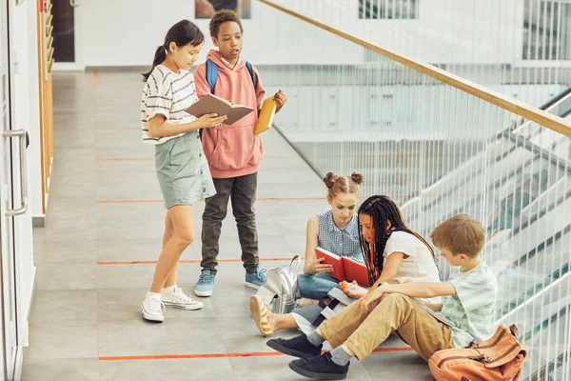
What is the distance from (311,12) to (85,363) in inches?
396

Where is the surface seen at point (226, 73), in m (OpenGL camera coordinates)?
(-0.32, 0.64, -5.27)

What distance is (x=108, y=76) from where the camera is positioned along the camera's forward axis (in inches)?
601

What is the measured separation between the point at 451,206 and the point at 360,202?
185 cm

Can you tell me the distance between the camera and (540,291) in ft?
13.1

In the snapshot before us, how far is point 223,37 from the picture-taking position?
5199 mm

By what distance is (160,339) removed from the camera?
4.71 metres

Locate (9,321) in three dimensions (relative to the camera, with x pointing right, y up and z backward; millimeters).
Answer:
(-1124, -534, -3902)

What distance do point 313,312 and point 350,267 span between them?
1.12 feet

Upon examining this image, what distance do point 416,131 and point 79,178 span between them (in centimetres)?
365

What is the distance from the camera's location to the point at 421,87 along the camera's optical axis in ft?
19.0

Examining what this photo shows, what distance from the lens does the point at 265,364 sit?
4.42 m

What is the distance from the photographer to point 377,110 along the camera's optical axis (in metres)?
6.90

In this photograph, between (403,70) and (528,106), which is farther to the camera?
(403,70)

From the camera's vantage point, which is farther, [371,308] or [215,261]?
[215,261]

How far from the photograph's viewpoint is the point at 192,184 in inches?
190

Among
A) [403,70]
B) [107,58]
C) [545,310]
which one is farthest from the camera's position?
[107,58]

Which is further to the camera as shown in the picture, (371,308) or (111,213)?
(111,213)

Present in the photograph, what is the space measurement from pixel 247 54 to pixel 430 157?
30.1ft

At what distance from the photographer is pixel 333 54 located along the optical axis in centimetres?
812

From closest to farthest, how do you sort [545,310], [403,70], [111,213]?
1. [545,310]
2. [403,70]
3. [111,213]

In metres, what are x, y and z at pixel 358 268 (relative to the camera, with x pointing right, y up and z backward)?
(0.37, -0.40, -4.89)

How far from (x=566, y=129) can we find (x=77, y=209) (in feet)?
15.0
